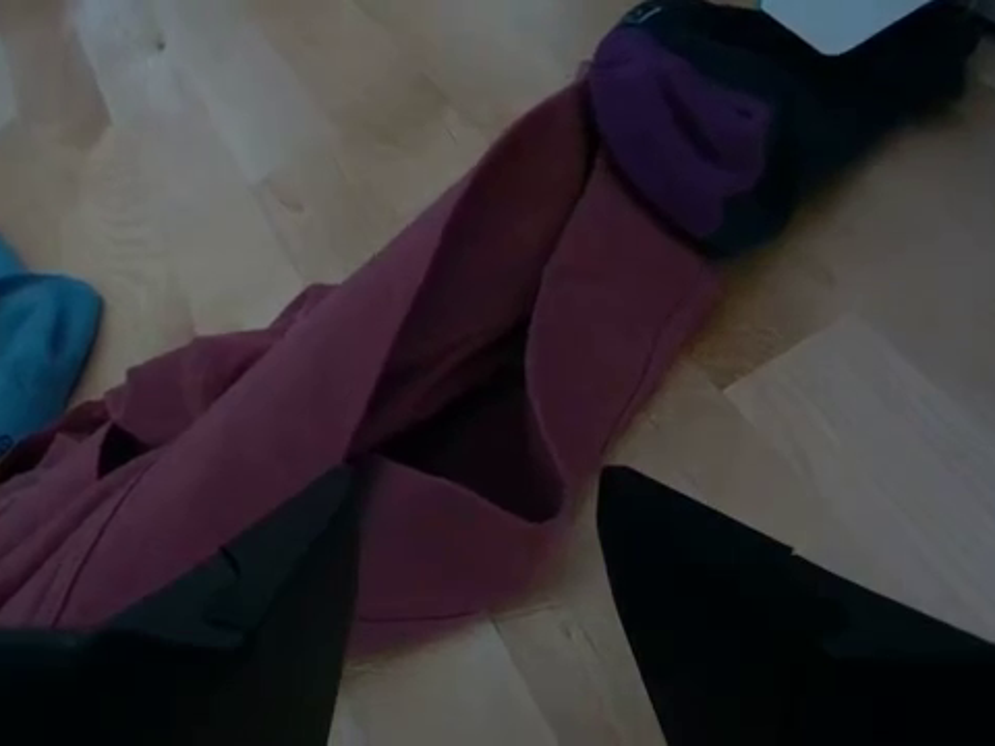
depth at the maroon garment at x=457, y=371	16.5 cm
